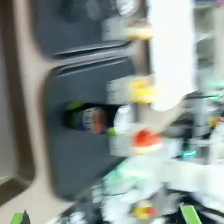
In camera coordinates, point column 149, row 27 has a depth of 67.2 cm.
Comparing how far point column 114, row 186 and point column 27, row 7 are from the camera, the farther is point column 114, row 186.
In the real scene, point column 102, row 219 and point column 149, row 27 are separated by 66.9 cm, point to point.
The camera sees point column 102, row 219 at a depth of 91.1 cm.
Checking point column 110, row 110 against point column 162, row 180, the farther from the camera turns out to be point column 162, row 180.
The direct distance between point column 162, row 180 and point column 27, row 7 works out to 82.6 cm.
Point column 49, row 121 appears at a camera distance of 44.8 cm.
